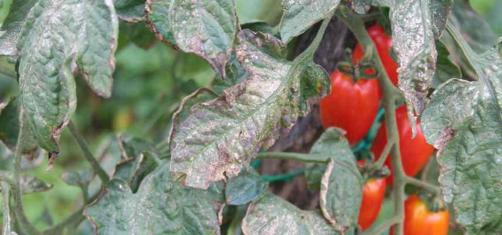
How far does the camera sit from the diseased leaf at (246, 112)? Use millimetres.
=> The diseased leaf at (246, 112) has a depth from the camera of 461 mm.
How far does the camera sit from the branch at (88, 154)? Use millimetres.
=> The branch at (88, 154) has a depth from the camera of 546 mm.
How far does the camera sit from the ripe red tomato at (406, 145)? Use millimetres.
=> The ripe red tomato at (406, 145) has a depth from the camera of 612 mm.
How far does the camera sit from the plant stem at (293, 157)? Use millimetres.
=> The plant stem at (293, 157) has a depth from the camera of 538 mm.
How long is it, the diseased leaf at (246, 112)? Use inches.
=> Physically, the diseased leaf at (246, 112) is about 3.5 in in length.
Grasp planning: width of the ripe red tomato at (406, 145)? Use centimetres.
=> The width of the ripe red tomato at (406, 145) is 3.7 cm.
